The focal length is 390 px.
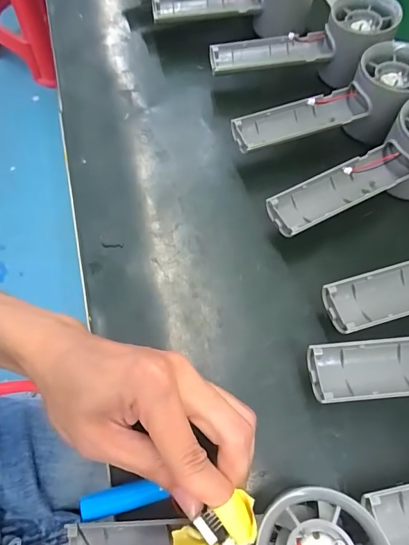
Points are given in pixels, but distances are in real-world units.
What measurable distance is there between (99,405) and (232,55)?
0.34m

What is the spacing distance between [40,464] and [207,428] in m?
0.27

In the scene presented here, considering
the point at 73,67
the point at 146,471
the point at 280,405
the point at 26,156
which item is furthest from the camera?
the point at 26,156

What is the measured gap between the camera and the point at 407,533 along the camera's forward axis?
20.0 cm

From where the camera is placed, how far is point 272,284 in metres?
0.29

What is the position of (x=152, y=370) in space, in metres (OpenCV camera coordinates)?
(-0.025, 0.047, 0.183)

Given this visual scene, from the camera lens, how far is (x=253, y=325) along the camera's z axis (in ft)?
0.89

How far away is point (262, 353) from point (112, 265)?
128mm

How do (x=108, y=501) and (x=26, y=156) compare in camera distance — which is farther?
(x=26, y=156)

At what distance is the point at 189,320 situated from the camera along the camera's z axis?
276 mm

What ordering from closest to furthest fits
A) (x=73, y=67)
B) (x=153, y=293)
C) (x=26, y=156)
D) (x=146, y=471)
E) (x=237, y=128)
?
(x=146, y=471)
(x=153, y=293)
(x=237, y=128)
(x=73, y=67)
(x=26, y=156)

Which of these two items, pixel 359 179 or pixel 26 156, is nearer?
pixel 359 179

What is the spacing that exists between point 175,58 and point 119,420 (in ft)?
1.21

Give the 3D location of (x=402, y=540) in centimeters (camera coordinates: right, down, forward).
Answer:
(10.1, 13.7, 19.8)

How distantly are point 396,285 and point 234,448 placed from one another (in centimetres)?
16.4

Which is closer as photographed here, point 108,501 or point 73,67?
point 108,501

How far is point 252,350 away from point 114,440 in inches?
4.45

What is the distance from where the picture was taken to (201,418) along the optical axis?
188 millimetres

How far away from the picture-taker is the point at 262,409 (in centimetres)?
24.7

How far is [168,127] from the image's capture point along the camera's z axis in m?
0.36

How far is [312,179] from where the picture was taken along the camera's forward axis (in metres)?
0.30

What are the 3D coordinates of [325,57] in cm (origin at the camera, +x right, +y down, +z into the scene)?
(10.6, -18.9, 36.2)

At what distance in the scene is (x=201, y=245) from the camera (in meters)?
0.30
